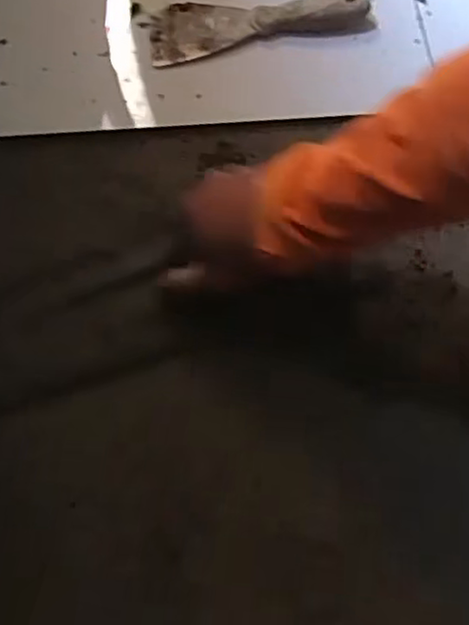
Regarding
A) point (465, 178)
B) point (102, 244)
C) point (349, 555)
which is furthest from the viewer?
point (102, 244)

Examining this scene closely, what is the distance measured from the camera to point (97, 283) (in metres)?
0.519

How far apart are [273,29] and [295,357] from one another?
298 millimetres

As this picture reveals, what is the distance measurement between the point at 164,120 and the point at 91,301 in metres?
0.169

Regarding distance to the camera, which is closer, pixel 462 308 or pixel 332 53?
pixel 462 308

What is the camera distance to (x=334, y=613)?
0.468 m

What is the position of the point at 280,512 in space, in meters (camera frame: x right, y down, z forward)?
(0.032, 0.123, 0.476)

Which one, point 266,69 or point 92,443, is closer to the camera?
point 92,443

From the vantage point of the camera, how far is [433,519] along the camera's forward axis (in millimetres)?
483

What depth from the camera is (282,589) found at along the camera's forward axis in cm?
46.8

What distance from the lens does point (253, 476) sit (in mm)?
477

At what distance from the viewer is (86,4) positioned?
0.615m

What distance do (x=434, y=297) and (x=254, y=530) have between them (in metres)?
0.202

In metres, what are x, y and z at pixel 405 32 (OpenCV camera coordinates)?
(0.158, -0.259, 0.590)

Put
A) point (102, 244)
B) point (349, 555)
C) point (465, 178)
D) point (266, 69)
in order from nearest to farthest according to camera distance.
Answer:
1. point (465, 178)
2. point (349, 555)
3. point (102, 244)
4. point (266, 69)

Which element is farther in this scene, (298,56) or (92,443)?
(298,56)

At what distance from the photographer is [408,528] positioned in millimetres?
481

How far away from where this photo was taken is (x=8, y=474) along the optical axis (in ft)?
1.526

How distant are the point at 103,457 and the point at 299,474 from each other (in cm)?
12.6

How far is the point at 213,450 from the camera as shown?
48.1 centimetres

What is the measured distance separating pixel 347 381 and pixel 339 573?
0.382 ft

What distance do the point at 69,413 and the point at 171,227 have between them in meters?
0.145

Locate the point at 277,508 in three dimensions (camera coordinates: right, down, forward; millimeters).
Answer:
(30, 121, 476)
